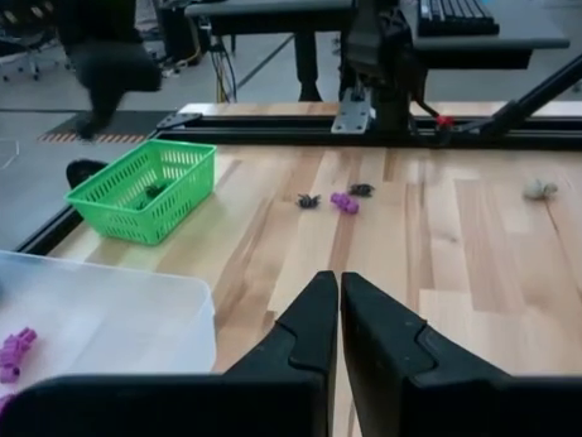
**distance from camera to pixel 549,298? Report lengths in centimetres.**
about 33.7 centimetres

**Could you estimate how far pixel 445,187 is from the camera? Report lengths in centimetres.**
about 48.8 centimetres

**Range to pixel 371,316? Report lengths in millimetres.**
about 78 millimetres

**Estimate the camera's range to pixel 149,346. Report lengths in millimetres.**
about 341 millimetres

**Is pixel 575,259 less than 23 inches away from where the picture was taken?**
yes

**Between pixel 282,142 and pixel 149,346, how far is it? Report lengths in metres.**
about 0.378 metres

